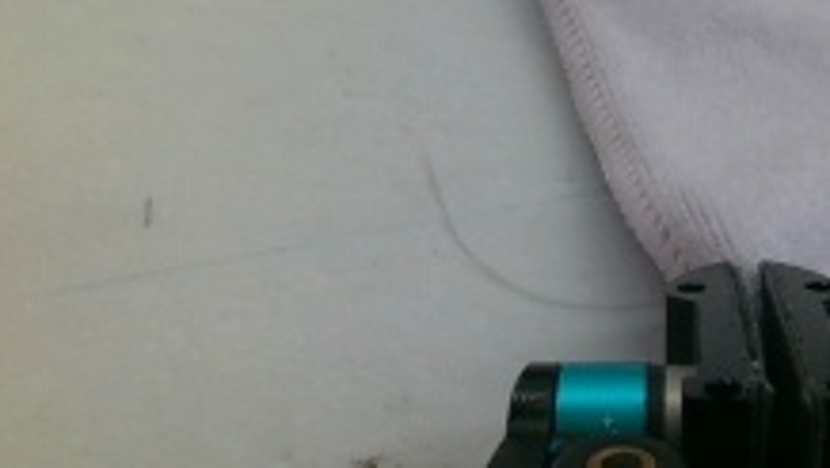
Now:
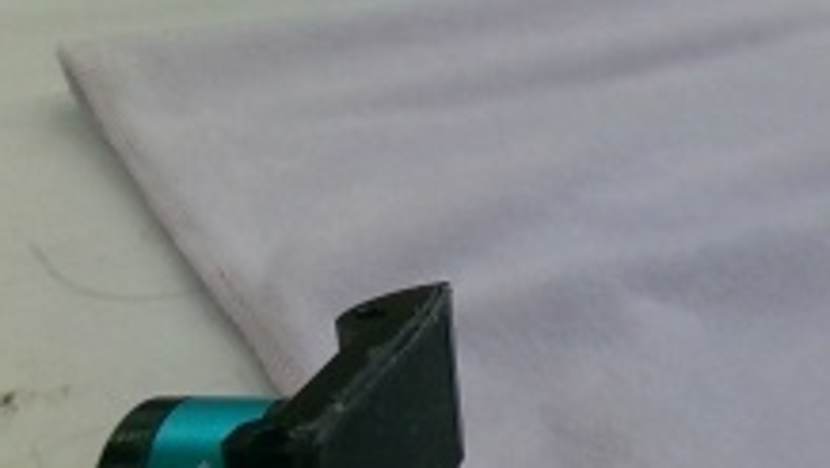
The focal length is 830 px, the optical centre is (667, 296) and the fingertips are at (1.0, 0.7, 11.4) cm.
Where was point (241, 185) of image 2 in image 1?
[702, 85]
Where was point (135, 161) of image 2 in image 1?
[564, 24]
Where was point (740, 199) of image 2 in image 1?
out of view
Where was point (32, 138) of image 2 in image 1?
out of view
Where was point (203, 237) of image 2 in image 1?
[641, 162]
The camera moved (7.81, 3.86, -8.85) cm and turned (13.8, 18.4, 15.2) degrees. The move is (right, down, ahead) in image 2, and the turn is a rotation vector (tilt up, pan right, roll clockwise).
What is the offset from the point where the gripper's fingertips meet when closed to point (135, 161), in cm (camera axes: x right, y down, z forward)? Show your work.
In image 1: (564, 24)
Lens distortion: small
Without the rotation = (564, 24) rotated by (-13.8, -18.4, -15.2) degrees = (237, 290)
Shift in y = 290 - 161 = 129 px
Pixels from centre = 290 - 296 = -6 px
Depth = (focal length * move down - pixels from centre * move ahead) / shift = (830 * 3.86 - (-6) * (-8.85)) / 129 = (3203.8 - 53.1) / 129 = 3150.7 / 129 = 24.4 cm
Right of the camera: about -15.8 cm
Down from the camera: about -4.0 cm
From the fingertips = (right, down, depth) - fingertips = (-15.8, -4.0, 24.4) - (1.0, 0.7, 11.4) = (-16.8, -4.7, 13.0) cm
Would the fingertips close on that exact spot? no
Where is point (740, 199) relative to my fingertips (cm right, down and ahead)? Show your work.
In image 1: out of view, so can't triangulate
Depth by eye: about 28.1 cm
Right of the camera = (x - centre x) * depth / focal length = (740 - 667) * 28.1 / 830 = 2.5 cm
Down from the camera = (y - centre y) * depth / focal length = (199 - 296) * 28.1 / 830 = -3.3 cm
From the fingertips = (right, down, depth) - fingertips = (2.5, -3.3, 28.1) - (1.0, 0.7, 11.4) = (1.5, -4.0, 16.7) cm
Would the fingertips close on that exact spot? no
